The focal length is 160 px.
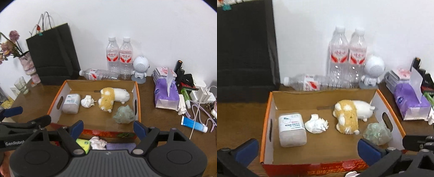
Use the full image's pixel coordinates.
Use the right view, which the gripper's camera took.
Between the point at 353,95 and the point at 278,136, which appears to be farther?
the point at 353,95

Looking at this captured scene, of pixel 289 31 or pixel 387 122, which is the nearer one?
pixel 387 122

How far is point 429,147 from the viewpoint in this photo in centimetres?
11.8

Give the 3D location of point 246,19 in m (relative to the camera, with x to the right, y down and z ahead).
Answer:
(-0.200, -0.186, 0.344)

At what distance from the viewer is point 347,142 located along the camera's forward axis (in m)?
0.387

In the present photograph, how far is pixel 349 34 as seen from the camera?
52.2 centimetres

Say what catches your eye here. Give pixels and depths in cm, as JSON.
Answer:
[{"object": "black paper carrier bag", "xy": [233, 50], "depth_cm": 38.5}]

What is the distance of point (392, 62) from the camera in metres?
0.610

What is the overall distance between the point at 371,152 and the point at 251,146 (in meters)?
0.099

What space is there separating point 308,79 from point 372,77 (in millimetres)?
242

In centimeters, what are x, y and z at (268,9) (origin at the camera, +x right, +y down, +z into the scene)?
(-15.0, -22.3, 37.3)

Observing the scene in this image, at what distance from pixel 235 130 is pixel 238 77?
0.163 meters

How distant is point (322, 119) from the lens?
16.31 inches

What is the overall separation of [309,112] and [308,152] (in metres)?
0.143

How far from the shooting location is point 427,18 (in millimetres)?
498

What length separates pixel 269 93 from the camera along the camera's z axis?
47.3 centimetres

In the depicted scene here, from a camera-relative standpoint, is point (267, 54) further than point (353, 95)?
No

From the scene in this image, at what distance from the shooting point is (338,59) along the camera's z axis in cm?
51.4
